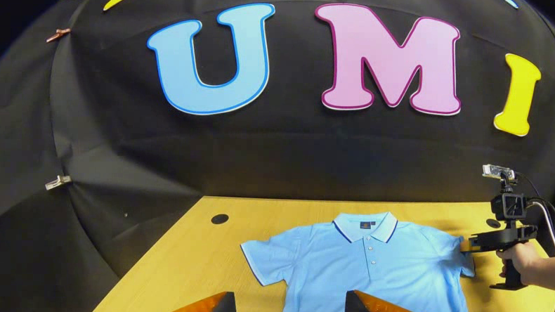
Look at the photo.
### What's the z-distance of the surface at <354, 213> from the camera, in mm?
578

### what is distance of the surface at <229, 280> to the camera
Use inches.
14.8

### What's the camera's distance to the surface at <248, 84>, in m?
0.485

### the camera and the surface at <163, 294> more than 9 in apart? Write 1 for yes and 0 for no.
1

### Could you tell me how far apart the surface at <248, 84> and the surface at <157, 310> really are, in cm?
56.3

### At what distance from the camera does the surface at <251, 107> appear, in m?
0.514

